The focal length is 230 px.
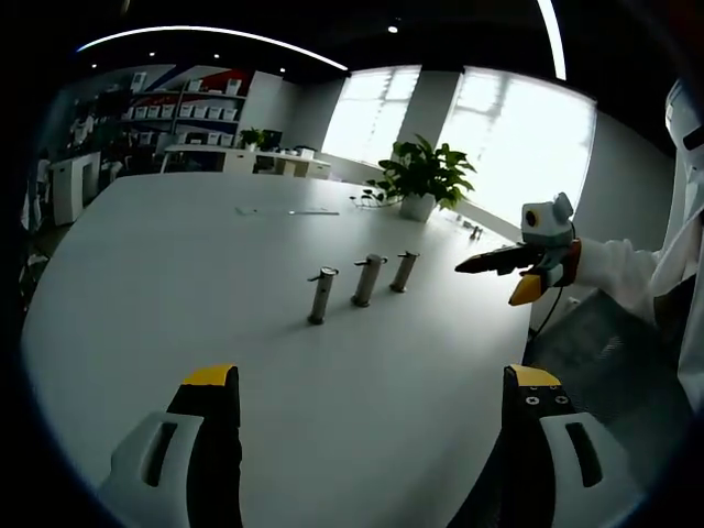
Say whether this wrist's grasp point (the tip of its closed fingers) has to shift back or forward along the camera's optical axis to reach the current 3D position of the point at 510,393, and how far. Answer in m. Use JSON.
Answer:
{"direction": "back", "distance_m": 0.036}

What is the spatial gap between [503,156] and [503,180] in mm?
282

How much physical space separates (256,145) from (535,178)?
362.6cm

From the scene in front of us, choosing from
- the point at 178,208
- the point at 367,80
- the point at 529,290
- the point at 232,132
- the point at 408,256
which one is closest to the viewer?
the point at 529,290

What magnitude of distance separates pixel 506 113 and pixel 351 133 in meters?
2.580

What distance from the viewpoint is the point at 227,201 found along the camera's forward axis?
49.8cm

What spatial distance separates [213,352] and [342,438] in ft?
0.416

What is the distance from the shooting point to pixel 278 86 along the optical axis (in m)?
4.024

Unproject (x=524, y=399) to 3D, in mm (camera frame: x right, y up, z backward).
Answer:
(64, -53, -68)

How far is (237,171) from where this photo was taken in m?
2.415

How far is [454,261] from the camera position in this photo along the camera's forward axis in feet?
1.969

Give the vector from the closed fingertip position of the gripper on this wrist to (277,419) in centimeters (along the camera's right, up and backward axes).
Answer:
(-6.7, -4.9, -1.7)

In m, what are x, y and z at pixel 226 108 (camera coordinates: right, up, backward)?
(-3.065, 3.508, -3.479)

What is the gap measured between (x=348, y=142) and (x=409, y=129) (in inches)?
52.84

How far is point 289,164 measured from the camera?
3.362 meters

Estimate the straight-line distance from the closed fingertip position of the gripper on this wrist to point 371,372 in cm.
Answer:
9.5

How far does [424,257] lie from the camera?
54.0 cm

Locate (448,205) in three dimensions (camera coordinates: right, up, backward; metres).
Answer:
(0.378, 0.296, -1.005)

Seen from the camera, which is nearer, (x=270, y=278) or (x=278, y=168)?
(x=270, y=278)

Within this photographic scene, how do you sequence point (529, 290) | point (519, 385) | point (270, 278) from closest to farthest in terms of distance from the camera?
point (519, 385) → point (529, 290) → point (270, 278)

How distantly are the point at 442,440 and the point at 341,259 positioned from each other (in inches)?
12.49

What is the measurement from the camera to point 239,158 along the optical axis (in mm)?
2357

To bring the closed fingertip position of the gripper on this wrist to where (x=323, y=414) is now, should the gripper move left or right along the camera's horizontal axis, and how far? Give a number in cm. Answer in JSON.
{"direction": "left", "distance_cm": 3.6}

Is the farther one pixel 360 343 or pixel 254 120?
pixel 254 120

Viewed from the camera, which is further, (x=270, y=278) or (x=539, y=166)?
(x=539, y=166)

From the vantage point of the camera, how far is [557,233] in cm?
22.9

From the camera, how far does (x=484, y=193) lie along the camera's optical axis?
224.7cm
